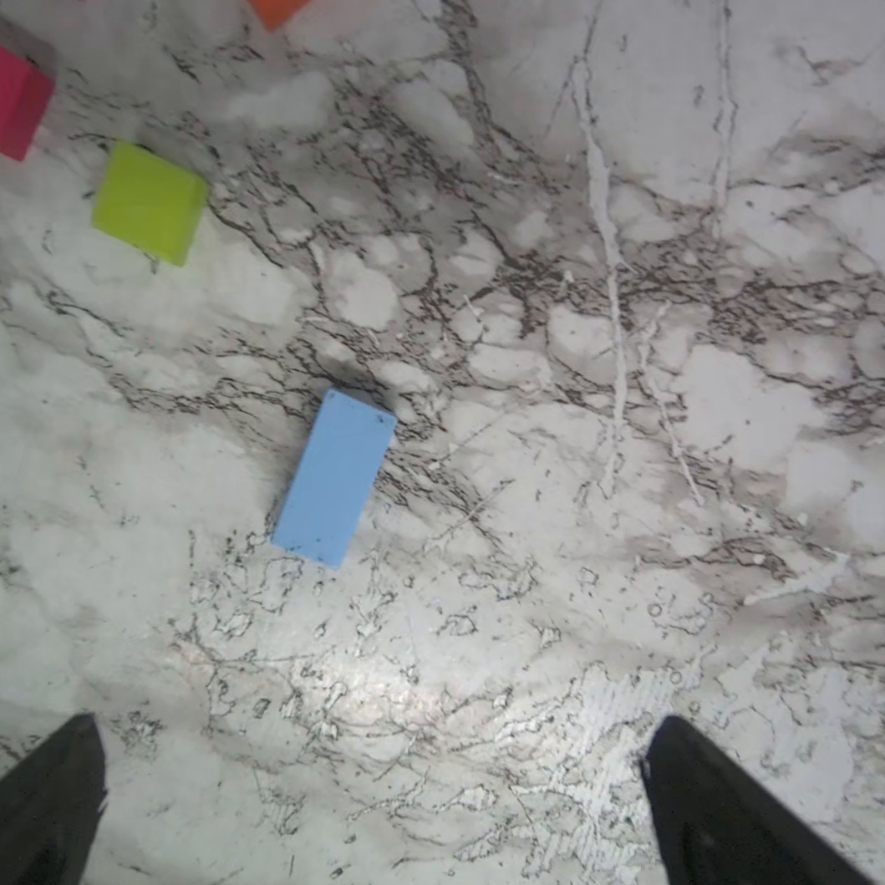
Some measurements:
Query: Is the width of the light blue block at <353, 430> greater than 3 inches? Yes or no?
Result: No.
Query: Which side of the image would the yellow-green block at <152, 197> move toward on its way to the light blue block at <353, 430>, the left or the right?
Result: Right.
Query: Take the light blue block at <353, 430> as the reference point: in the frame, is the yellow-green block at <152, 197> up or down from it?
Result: Up.
